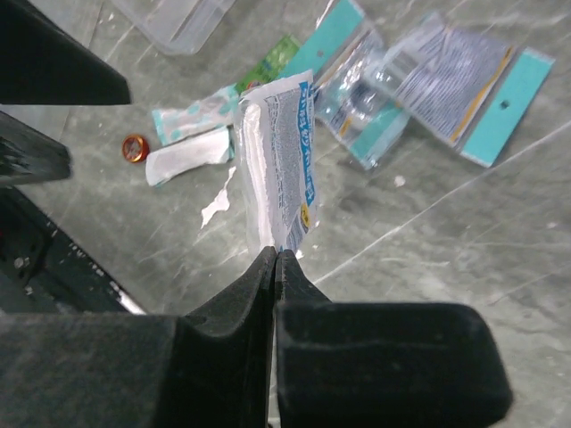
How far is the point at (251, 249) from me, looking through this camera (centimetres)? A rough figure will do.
about 29 centimetres
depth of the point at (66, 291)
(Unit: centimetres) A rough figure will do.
about 36 centimetres
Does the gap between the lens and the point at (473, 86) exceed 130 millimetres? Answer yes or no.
yes
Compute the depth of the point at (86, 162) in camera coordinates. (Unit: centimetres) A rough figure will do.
about 35 centimetres
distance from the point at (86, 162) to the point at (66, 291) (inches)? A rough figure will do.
about 5 inches
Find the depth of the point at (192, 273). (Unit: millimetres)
about 311 millimetres
